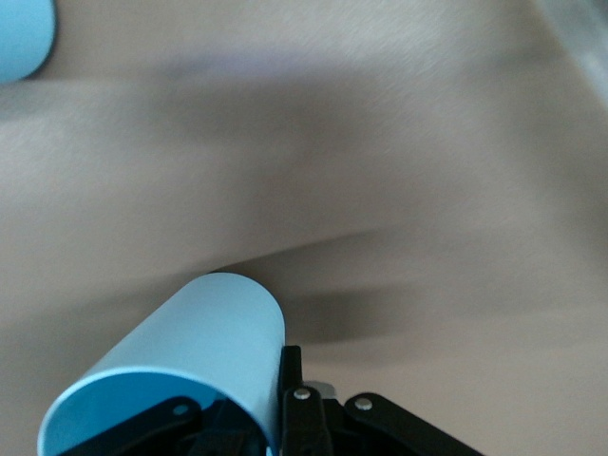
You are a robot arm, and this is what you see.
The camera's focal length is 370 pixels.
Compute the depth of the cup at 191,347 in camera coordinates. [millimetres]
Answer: That's 112 mm.
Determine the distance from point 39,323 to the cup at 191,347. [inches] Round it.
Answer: Roughly 6 in in a straight line.
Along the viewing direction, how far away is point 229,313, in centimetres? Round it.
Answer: That's 14 cm.
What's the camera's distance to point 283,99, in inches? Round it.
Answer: I'd say 6 in.
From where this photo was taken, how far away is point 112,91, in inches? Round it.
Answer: Point 112,91 sits about 6 in away.
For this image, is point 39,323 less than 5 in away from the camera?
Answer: No
